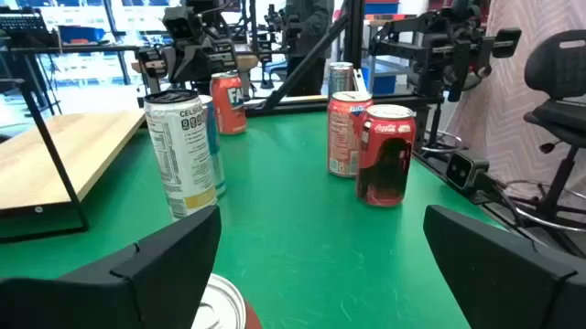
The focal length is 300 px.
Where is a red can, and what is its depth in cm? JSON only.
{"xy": [387, 137], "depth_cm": 33.7}
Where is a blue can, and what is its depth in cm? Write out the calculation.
Pixel: (212, 114)
Endpoints: (205, 95), (222, 192)
Span in pixels = √((222 - 205)² + (192 - 95)²) = 98 px
True span ≈ 13.6 cm
Depth = focal length × true span / span in pixels = 300 × 13.6 / 98 = 41.6 cm
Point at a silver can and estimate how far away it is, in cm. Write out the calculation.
Pixel: (174, 106)
Endpoints: (158, 158), (208, 146)
Span in pixels = √((208 - 158)² + (158 - 146)²) = 51 px
True span ≈ 5.2 cm
Depth = focal length × true span / span in pixels = 300 × 5.2 / 51 = 30.6 cm
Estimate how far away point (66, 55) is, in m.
3.015
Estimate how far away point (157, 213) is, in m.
0.385
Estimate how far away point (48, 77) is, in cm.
300.9
